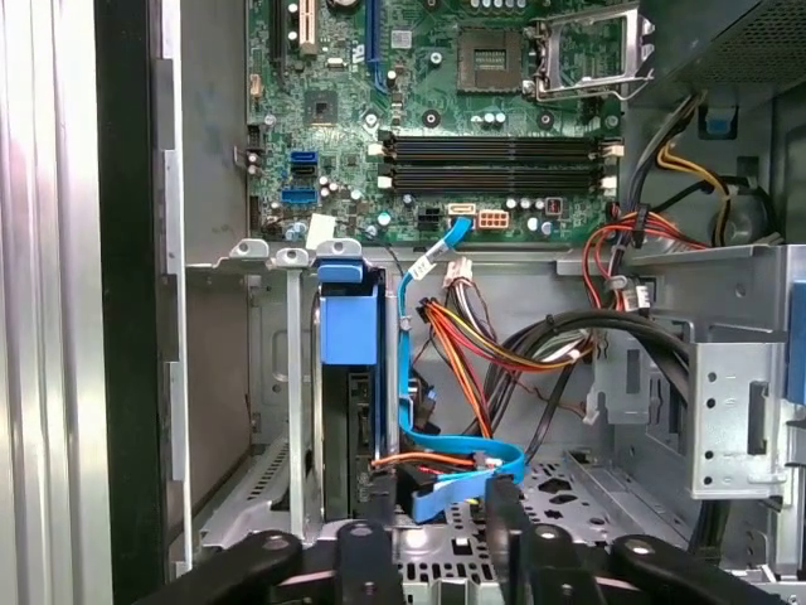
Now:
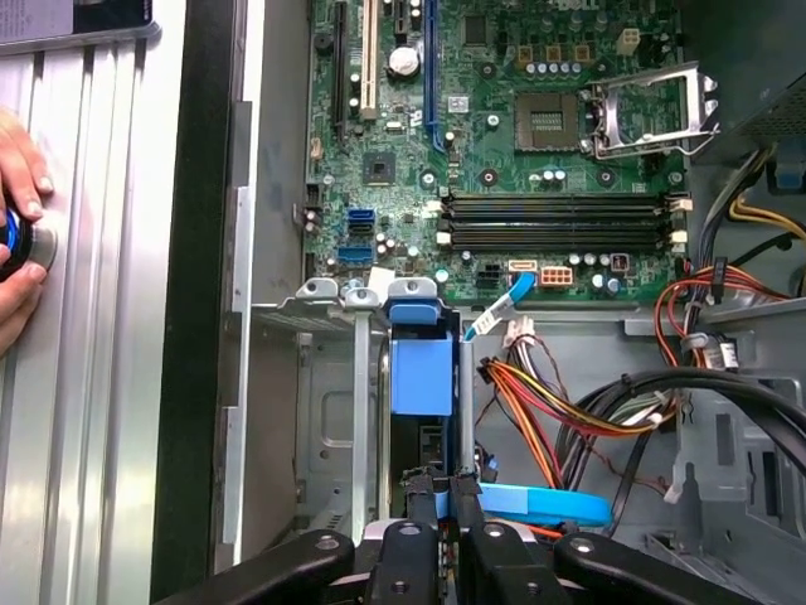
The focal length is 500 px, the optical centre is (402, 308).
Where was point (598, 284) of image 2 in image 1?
[533, 227]
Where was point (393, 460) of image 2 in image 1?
[324, 404]
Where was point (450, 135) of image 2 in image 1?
[392, 74]
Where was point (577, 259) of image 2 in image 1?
[514, 202]
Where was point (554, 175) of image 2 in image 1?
[495, 118]
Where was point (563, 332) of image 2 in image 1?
[500, 271]
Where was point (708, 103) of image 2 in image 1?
[645, 48]
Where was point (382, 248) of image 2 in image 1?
[325, 192]
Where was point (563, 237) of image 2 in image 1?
[502, 181]
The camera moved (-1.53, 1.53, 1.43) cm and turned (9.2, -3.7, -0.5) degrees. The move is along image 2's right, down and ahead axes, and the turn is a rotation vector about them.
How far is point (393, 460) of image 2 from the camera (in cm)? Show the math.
Match in image 1: (324, 404)
Lens distortion: small
Corrected for the turn = (324, 404) rotated by (-9.2, 3.7, 0.5) degrees = (353, 489)
Parallax in x = 353 - 393 = -40 px
Pixels from centre = 353 - 402 = -49 px
Depth = (focal length * move right - pixels from centre * move ahead) / parallax = (500 * (-1.53) - (-49) * 1.43) / (-40) = (-765 - (-70.07)) / (-40) = -694.93 / (-40) = 17.4 cm
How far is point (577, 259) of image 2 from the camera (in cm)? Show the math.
Match in image 1: (514, 202)
Lens distortion: small
Corrected for the turn = (514, 202) rotated by (-9.2, 3.7, 0.5) degrees = (546, 284)
Parallax in x = 546 - 577 = -31 px
Pixels from centre = 546 - 402 = 144 px
Depth = (focal length * move right - pixels from centre * move ahead) / parallax = (500 * (-1.53) - 144 * 1.43) / (-31) = (-765 - 205.92) / (-31) = -970.92 / (-31) = 31.3 cm
